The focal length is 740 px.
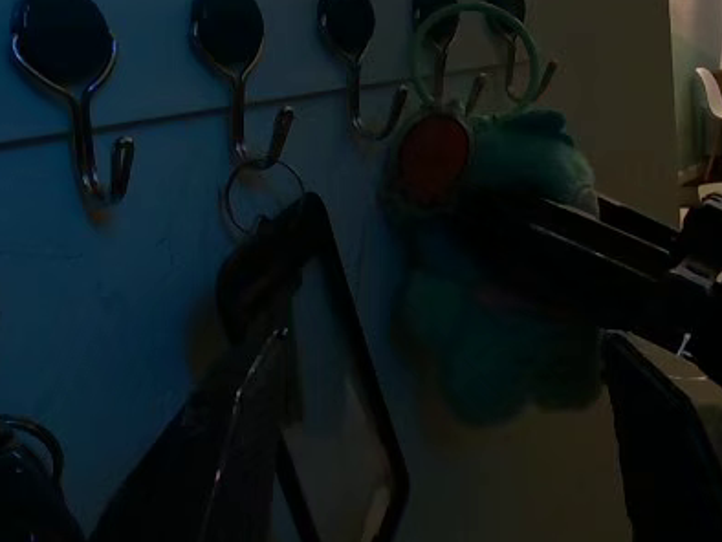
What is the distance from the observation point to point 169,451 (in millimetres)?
81

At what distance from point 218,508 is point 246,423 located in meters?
0.01

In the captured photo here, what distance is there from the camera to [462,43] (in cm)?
26.0

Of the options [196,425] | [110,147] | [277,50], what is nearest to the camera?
[196,425]

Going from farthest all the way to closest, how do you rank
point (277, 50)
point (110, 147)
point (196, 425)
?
point (277, 50) > point (110, 147) > point (196, 425)

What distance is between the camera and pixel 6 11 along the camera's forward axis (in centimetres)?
14.1

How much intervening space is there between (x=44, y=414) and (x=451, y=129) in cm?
14.0

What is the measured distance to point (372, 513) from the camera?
0.23m

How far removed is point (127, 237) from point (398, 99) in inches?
4.24

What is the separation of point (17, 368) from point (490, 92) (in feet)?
0.63

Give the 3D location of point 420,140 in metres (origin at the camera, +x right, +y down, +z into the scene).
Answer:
(0.018, -0.041, 0.228)

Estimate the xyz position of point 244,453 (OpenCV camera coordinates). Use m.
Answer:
(-0.014, 0.022, 0.087)

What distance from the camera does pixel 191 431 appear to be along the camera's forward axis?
3.27 inches

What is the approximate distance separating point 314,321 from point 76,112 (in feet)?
0.29

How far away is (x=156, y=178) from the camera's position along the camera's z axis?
0.554 feet

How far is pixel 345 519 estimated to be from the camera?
22.0 centimetres

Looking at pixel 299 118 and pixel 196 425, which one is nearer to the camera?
pixel 196 425

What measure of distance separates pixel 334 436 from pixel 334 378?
0.02 metres

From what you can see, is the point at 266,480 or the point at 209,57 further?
the point at 209,57

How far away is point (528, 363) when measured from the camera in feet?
0.74

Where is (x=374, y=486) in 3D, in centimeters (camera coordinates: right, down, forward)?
(0.4, 6.8, 23.1)

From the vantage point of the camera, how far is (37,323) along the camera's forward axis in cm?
14.9

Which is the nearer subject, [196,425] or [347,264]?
[196,425]
